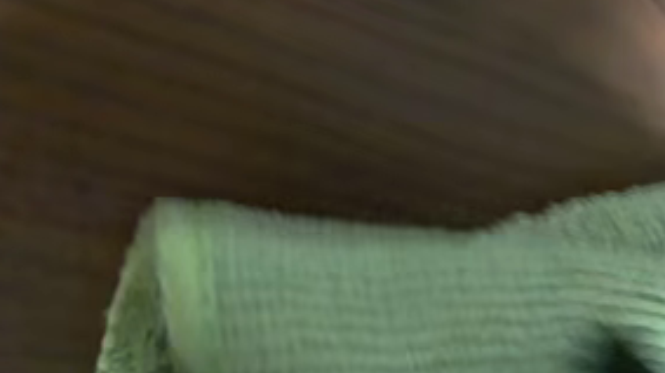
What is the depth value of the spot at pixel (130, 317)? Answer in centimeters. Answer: Approx. 9.2 centimeters.
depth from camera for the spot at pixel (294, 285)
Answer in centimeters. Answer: Approx. 9.1 centimeters.
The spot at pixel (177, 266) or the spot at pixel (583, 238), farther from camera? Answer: The spot at pixel (583, 238).
